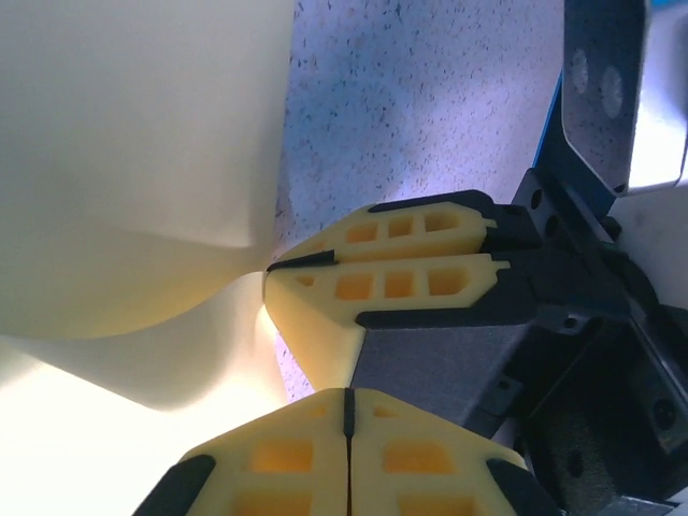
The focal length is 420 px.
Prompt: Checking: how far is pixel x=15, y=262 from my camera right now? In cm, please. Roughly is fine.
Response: around 8cm

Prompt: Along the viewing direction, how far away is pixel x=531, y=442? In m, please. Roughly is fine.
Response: around 0.11m

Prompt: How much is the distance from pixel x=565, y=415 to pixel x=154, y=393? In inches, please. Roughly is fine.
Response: around 4in

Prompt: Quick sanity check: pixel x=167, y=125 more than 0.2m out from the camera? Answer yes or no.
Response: no

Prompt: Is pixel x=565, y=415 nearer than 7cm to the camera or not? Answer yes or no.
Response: no

